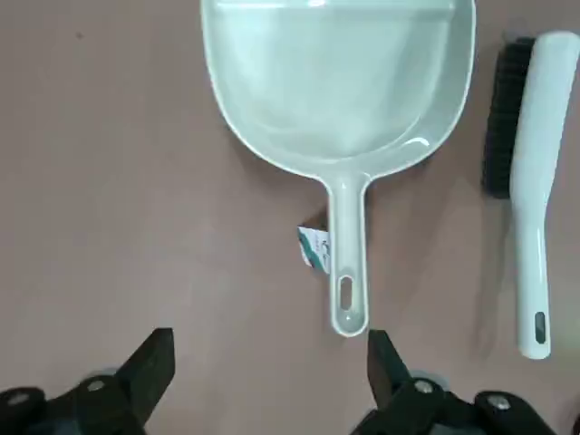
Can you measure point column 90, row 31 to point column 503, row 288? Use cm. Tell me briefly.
Roughly 48.9 cm in a straight line.

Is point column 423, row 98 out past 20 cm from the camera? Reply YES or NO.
YES.

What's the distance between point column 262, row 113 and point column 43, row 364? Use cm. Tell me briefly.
About 35.8 cm, straight-line.

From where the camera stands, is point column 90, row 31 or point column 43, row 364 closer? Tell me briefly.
Point column 90, row 31 is nearer the lens.

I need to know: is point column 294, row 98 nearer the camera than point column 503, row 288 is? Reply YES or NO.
YES.

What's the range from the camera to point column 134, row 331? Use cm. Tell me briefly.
Roughly 37.7 cm from the viewpoint.

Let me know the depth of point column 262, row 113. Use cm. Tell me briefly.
32.8 cm or so.

